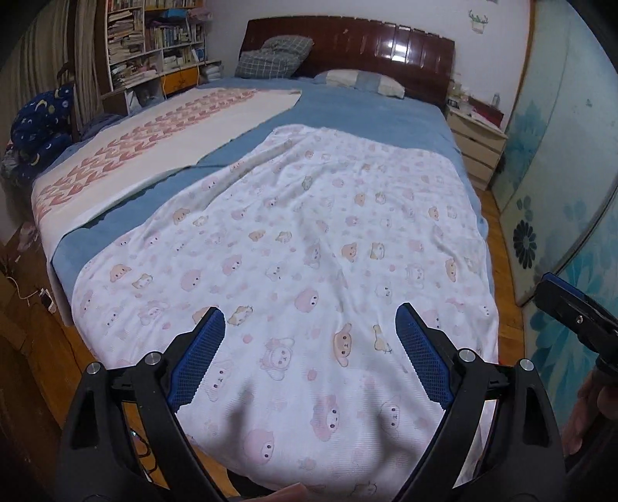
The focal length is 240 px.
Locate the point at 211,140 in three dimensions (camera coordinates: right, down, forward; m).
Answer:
(-0.283, -0.311, 0.601)

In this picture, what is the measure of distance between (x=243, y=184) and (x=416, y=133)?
2.186 feet

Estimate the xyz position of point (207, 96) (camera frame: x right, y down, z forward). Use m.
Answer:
(-0.566, -0.843, 1.043)

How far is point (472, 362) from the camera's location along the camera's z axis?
63 millimetres

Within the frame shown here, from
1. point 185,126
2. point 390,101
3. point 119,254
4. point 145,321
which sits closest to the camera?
point 145,321

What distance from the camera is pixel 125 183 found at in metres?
0.411

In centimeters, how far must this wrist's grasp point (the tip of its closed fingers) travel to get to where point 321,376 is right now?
8.0

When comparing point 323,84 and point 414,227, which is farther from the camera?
point 323,84

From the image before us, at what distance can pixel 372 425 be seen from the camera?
140mm

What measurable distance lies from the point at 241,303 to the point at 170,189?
333mm

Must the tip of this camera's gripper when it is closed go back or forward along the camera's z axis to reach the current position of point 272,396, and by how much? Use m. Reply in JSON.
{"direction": "forward", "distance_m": 0.023}

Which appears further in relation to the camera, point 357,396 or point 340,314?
point 340,314

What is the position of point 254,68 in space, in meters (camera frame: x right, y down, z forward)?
(-0.399, -1.319, 1.347)

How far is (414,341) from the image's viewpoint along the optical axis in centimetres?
8.9

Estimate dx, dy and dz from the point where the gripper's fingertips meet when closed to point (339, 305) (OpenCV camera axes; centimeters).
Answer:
(3.0, 2.1, 9.6)

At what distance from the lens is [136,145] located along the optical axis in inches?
23.84

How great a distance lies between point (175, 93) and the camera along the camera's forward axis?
1498mm

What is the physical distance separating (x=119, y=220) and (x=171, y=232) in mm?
133

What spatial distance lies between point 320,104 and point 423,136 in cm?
46.6

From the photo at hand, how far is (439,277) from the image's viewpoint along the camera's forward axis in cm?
26.9

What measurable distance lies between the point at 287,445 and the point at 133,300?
21.4cm

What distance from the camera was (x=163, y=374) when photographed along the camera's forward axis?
0.062 m

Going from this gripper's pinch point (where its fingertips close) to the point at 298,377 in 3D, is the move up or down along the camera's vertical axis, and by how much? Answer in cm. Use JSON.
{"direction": "down", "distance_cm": 6.8}

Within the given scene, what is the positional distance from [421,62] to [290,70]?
3.245 ft

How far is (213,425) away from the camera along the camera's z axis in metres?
0.131

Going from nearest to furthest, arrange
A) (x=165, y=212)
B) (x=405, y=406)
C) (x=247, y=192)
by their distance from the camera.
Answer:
(x=405, y=406), (x=165, y=212), (x=247, y=192)

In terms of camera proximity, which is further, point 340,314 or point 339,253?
point 339,253
